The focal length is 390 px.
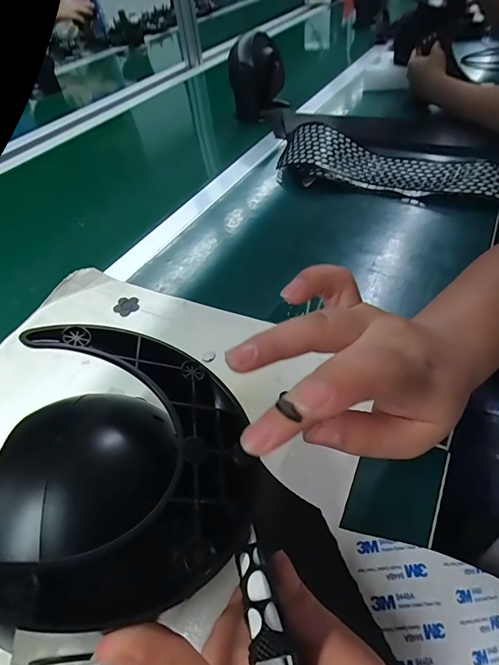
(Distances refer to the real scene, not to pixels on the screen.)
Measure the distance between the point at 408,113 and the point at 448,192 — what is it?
0.354 m

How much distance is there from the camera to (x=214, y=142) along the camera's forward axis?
1307 millimetres

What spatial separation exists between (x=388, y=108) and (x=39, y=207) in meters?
1.479

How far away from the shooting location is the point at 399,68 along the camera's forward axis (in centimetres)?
76.7

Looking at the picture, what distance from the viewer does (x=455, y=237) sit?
446 millimetres

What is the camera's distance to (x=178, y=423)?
0.168m

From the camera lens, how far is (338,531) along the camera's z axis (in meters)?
0.236

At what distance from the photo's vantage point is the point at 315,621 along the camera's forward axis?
15.0 cm

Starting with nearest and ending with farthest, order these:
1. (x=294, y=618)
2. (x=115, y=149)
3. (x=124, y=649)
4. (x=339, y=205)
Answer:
(x=124, y=649)
(x=294, y=618)
(x=339, y=205)
(x=115, y=149)

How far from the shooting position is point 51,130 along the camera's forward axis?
56.18 inches

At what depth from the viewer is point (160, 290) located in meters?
0.425

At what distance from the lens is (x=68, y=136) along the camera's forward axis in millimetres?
1472

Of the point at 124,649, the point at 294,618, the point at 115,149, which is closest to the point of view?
the point at 124,649

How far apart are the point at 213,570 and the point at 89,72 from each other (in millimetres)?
1979

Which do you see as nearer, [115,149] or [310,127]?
[310,127]

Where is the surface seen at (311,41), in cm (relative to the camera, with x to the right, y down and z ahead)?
(32.1, -151.1, 202.0)

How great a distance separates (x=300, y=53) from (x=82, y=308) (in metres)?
2.371

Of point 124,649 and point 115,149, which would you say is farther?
point 115,149

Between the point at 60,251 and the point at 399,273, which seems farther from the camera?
the point at 60,251

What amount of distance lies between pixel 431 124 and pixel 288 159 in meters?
0.293

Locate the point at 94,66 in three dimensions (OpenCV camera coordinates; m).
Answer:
(-0.622, -1.068, 1.560)

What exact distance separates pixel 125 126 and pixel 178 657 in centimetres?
166.4

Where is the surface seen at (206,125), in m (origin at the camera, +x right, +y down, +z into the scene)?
(-0.141, -0.684, 1.287)
